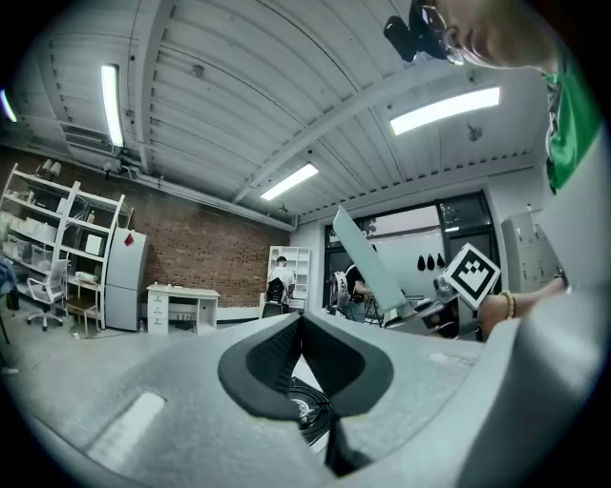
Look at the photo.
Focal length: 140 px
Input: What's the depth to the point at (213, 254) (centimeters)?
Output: 285.2 centimeters
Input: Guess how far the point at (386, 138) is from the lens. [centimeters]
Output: 152.0 centimeters
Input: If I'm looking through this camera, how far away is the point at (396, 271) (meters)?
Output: 2.568 meters
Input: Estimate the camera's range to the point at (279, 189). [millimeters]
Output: 2250 millimeters
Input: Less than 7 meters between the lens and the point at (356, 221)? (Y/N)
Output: Y
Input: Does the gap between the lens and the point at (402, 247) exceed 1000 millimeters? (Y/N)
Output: Y
